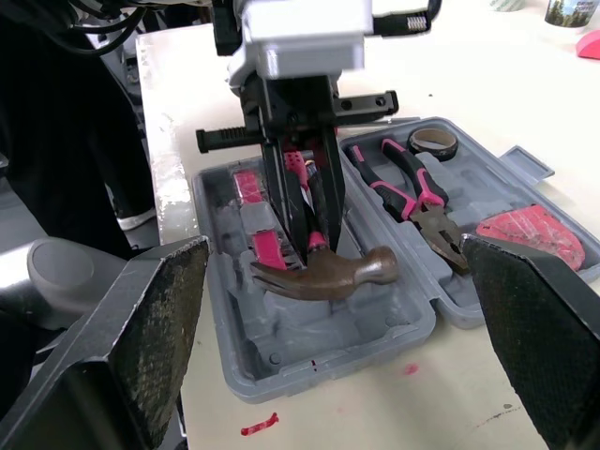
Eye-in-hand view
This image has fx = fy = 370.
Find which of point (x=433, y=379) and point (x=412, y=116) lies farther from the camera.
point (x=412, y=116)

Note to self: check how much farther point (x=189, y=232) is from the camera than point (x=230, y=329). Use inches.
3.0 in

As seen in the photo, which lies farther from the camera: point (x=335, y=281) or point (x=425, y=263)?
point (x=425, y=263)

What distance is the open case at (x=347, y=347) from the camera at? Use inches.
7.9 in

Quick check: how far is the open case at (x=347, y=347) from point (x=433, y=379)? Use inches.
1.9 in

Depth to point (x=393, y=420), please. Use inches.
7.1 in

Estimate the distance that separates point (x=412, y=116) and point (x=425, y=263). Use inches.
8.4 in

